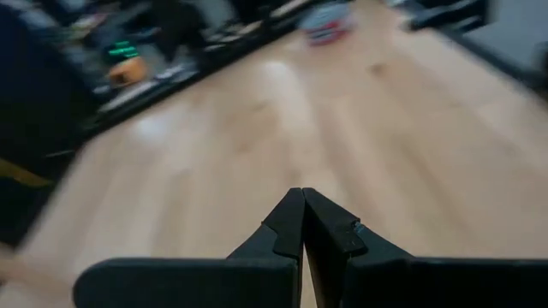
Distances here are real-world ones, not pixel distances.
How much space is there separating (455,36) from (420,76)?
81 millimetres

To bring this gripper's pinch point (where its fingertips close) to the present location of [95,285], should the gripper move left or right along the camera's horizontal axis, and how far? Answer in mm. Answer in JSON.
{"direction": "left", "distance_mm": 34}

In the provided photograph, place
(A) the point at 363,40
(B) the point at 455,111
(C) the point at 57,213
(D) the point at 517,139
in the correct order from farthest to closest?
(C) the point at 57,213 → (A) the point at 363,40 → (B) the point at 455,111 → (D) the point at 517,139

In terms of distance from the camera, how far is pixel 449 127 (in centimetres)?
25.8

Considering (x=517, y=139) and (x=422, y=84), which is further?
(x=422, y=84)

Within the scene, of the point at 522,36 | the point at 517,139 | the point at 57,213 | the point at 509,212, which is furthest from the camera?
the point at 57,213

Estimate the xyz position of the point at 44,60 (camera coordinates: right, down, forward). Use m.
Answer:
(-1.270, -0.530, 1.502)

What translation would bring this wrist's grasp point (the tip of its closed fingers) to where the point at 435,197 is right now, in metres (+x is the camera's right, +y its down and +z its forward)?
(0.118, 0.013, 0.112)

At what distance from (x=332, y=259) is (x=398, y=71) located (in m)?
0.34

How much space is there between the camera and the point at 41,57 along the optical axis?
4.893ft

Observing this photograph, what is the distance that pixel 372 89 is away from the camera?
1.131 ft

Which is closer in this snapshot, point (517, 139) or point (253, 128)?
point (517, 139)

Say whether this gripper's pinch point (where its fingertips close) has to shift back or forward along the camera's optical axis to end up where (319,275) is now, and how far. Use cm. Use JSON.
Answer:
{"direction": "back", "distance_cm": 2.6}

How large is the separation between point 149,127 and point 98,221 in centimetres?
22.3

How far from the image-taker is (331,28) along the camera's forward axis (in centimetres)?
45.6

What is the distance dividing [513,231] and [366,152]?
0.431 ft

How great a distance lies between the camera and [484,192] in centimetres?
20.7

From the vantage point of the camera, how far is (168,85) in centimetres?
65.1

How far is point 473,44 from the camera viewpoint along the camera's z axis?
1.042ft

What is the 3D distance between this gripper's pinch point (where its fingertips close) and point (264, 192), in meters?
0.20

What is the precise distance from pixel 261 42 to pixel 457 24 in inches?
14.04

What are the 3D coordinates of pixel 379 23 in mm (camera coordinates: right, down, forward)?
(167, -216, 445)

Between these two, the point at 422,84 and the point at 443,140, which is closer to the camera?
the point at 443,140

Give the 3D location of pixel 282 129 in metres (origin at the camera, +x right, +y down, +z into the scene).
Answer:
(0.008, -0.037, 0.373)

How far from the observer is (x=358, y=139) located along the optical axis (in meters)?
0.30

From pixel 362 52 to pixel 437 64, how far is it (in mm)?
117

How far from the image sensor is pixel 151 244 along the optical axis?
338 millimetres
